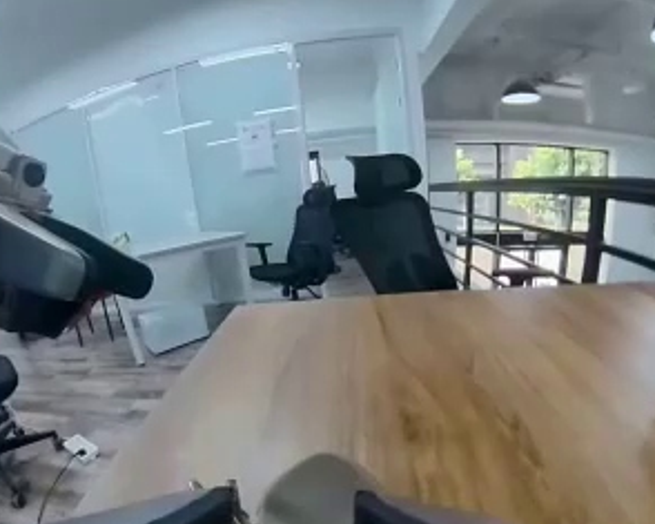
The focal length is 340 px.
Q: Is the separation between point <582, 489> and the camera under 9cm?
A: no
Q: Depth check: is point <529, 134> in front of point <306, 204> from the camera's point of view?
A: no
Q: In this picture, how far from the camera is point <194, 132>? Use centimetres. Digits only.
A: 300
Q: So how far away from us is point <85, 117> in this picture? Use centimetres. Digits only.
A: 297
